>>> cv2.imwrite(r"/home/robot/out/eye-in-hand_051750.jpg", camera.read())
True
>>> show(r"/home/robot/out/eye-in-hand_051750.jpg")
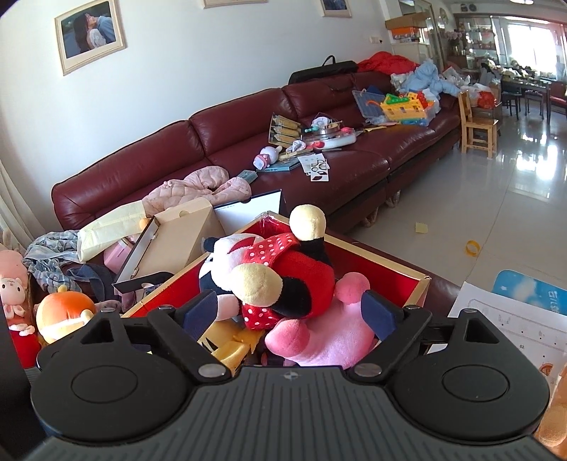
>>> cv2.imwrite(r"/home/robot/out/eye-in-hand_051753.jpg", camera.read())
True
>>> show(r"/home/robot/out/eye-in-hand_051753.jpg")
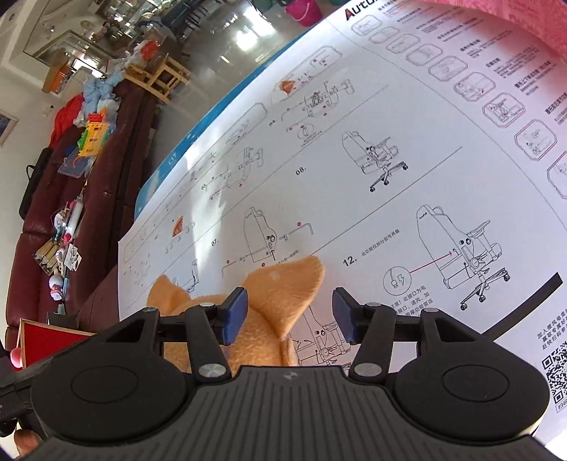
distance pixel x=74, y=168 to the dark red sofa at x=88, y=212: 0.802 m.
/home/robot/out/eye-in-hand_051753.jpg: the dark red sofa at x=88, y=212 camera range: 1.181 m.
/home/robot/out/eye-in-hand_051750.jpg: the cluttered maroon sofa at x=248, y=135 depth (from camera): 1.554 m.
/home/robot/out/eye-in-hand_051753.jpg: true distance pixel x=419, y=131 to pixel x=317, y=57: 0.202 m.
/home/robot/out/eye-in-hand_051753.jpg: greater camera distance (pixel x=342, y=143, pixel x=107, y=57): Pixel x=107, y=57.
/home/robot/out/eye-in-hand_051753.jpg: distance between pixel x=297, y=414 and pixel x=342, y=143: 0.240 m.
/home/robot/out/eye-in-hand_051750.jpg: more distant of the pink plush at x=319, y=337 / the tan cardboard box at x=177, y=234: The tan cardboard box.
